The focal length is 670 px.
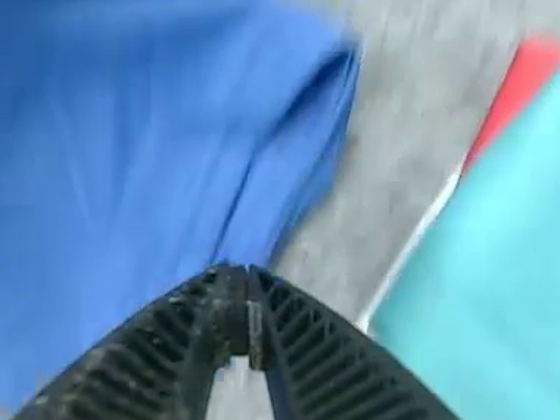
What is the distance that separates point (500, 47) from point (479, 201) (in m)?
0.085

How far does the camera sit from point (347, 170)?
0.818 feet

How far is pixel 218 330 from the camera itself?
0.401 ft

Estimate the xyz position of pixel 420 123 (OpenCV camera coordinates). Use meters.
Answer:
(0.054, -0.033, 0.255)

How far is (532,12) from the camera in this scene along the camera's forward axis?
26.2cm

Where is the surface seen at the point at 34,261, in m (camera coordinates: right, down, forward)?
(-0.082, 0.017, 0.226)

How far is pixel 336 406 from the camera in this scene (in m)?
0.095

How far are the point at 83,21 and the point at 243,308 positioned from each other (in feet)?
0.459

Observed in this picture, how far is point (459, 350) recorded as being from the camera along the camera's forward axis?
0.191 meters

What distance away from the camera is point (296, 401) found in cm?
9.7

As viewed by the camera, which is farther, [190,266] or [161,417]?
[190,266]

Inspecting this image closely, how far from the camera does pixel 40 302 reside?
22.7cm

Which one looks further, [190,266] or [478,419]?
[190,266]

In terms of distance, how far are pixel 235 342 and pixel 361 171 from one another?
137 millimetres

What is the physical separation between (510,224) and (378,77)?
78 mm

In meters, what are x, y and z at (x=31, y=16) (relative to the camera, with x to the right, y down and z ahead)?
(-0.081, -0.063, 0.218)

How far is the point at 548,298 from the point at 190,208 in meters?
0.121

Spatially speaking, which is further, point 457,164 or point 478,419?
point 457,164

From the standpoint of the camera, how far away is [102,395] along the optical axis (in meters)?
0.094

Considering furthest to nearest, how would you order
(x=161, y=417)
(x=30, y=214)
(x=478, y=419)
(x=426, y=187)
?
1. (x=426, y=187)
2. (x=30, y=214)
3. (x=478, y=419)
4. (x=161, y=417)

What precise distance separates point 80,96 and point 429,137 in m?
0.129

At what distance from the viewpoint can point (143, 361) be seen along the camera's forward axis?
0.338ft

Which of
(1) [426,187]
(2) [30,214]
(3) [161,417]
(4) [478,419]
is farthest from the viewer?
(1) [426,187]
